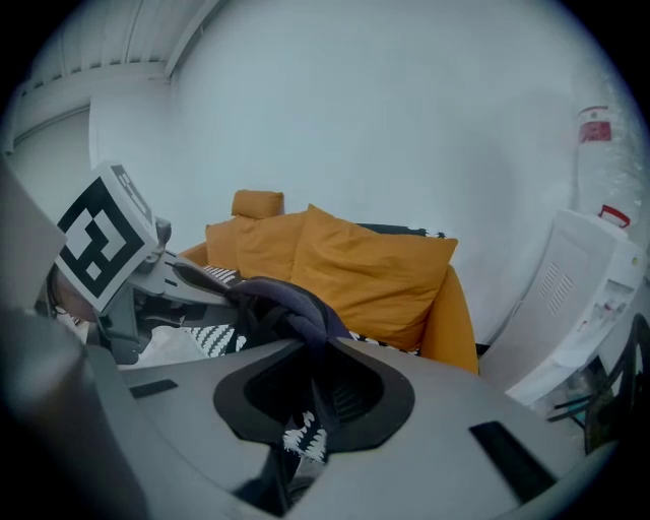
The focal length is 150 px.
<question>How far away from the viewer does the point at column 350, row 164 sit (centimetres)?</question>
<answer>about 54.1 centimetres</answer>
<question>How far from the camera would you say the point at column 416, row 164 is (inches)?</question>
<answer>about 17.0 inches</answer>
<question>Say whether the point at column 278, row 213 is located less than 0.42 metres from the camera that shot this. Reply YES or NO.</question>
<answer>NO</answer>
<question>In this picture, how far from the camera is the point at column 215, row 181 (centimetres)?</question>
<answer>about 96.1 centimetres</answer>
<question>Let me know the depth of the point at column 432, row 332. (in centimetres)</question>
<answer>about 33.7 centimetres</answer>
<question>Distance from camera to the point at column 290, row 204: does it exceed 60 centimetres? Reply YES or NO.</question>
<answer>YES</answer>
